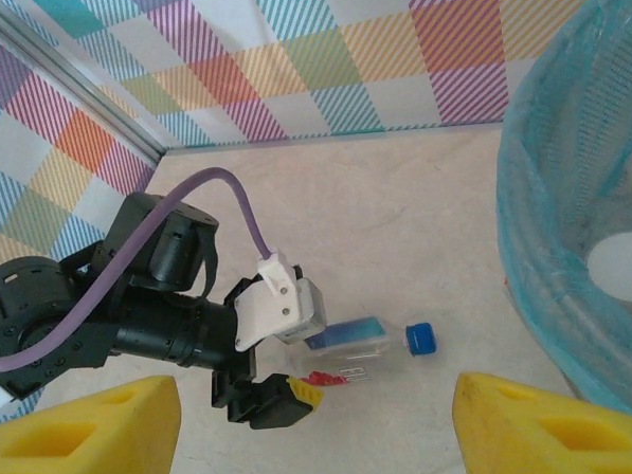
### How far does the surface at (38, 317) lie from the point of view of this shot? Use inches. Digits only.
9.7

### Compute the depth of the surface at (512, 113) in camera coordinates. Use inches. Digits only.
7.3

### Can you estimate how far the surface at (257, 460) is from the light-blue bag seen at (530, 206)? Use inches. Digits only.
16.5

### Find the distance between the light-blue bag seen at (530, 206) and the camera. Use inches. Digits only.
6.4

### Estimate depth: the surface at (260, 463). Use inches. Digits only.
17.8

